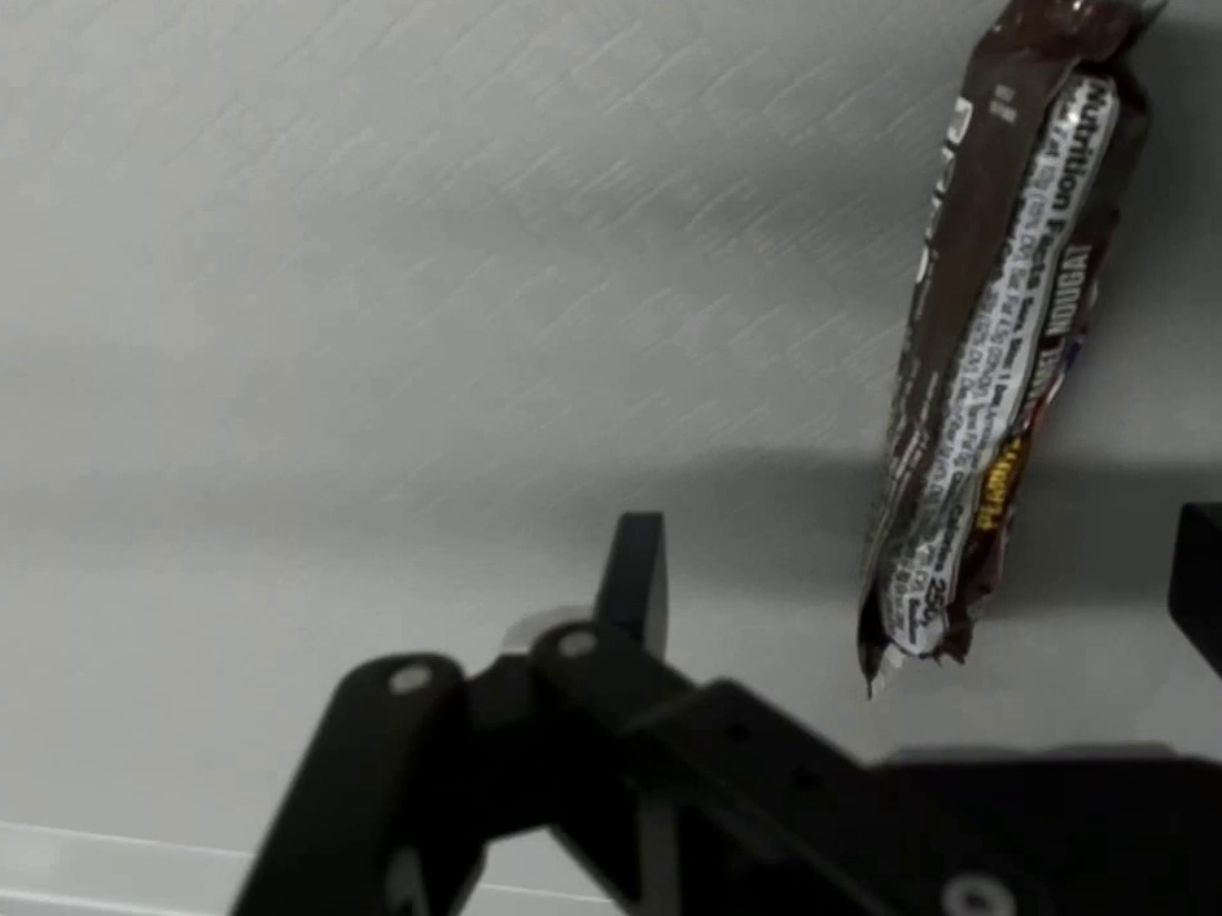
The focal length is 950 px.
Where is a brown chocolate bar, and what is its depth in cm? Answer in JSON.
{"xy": [1047, 127], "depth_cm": 14.1}
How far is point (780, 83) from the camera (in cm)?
16.9
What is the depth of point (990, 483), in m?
0.176
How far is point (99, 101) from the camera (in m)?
0.175
